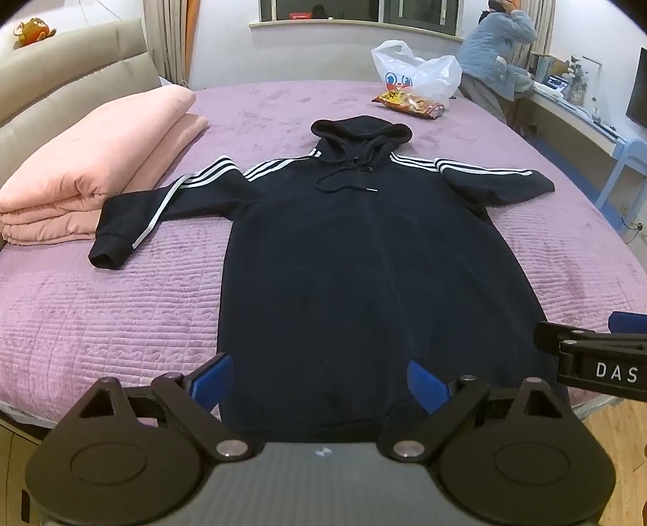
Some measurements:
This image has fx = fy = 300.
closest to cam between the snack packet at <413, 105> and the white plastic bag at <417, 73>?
The snack packet.

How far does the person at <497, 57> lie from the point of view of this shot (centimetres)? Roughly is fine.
Roughly 115 cm.

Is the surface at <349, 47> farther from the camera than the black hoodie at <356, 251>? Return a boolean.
True

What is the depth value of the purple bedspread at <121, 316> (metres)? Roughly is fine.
Roughly 0.39 m.

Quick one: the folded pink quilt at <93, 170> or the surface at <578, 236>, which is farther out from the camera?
The surface at <578, 236>.

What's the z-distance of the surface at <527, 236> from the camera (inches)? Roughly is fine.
Roughly 21 in.

